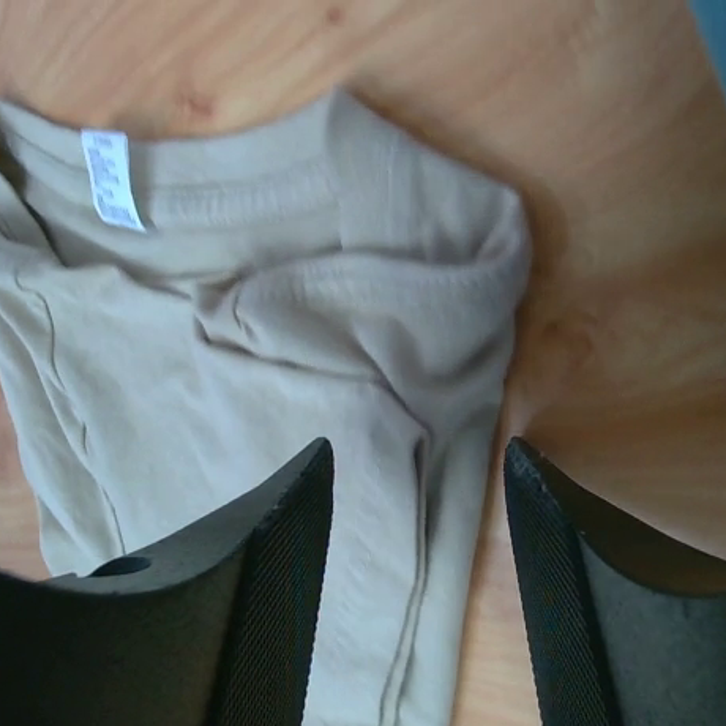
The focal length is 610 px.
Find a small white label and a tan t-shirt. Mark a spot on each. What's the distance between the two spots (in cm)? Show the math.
Small white label: pixel (106, 149), depth ≈ 18.8 cm
Tan t-shirt: pixel (321, 283), depth ≈ 15.9 cm
Gap across the image ≈ 8.6 cm
Depth gap = 18.8 − 15.9 = 2.9 cm
Distance = √(gap across the image² + depth gap²) = √(8.6² + 2.9²) = 9.1 cm
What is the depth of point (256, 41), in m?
0.157
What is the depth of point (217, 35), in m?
0.163
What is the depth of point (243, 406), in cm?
18.8
